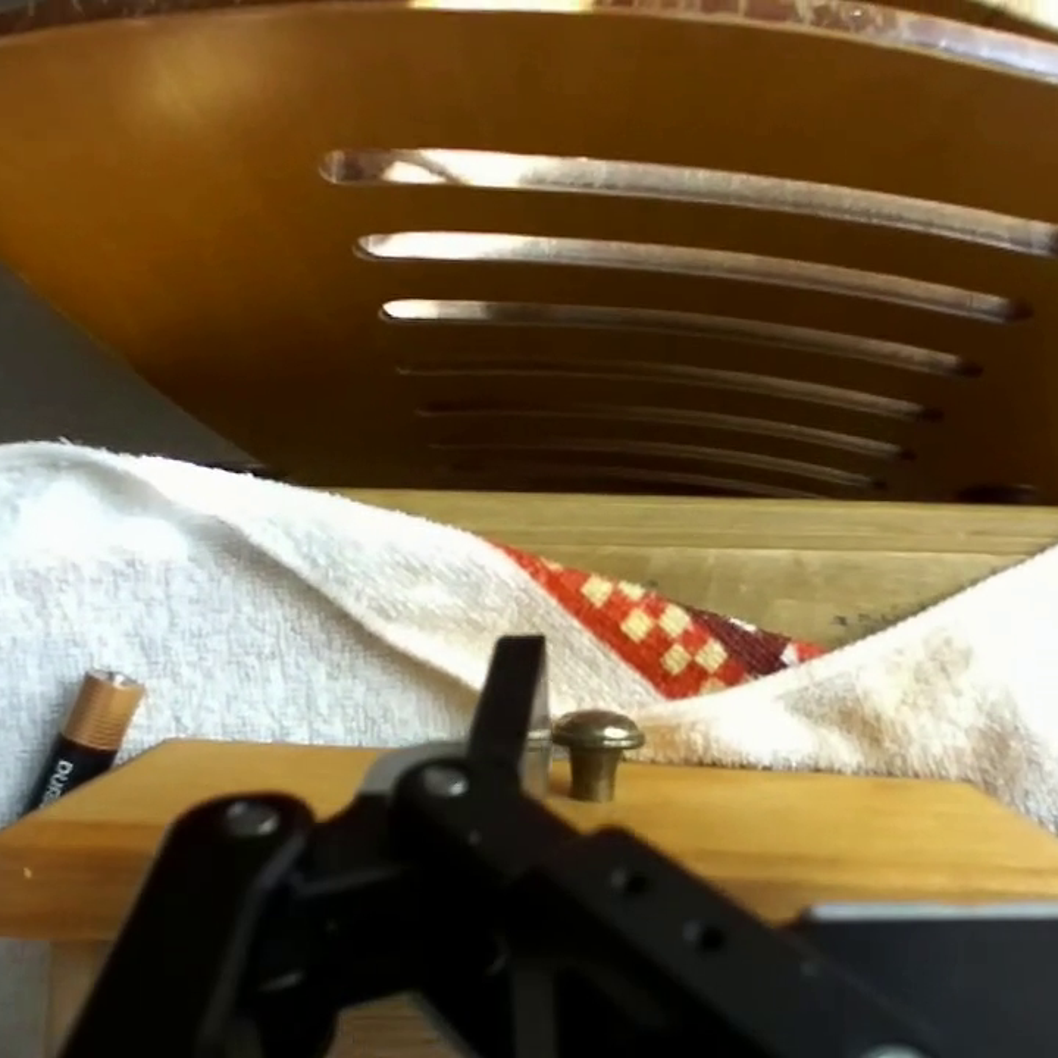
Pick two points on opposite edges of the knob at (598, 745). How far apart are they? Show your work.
True size ≈ 2.0 cm
Endpoints: (598, 710), (598, 801)
Size in the image = 801 − 710 = 91 px
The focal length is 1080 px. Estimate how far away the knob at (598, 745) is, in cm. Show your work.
Distance = focal length × true size ÷ size in the image = 1080 × 2.0 ÷ 91 = 23.7 cm
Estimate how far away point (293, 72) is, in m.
0.265
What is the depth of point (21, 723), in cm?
26.4
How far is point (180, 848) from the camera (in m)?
0.103
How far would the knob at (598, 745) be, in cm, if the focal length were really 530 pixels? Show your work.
Distance = focal length × true size ÷ size in the image = 530 × 2.0 ÷ 91 = 11.6 cm
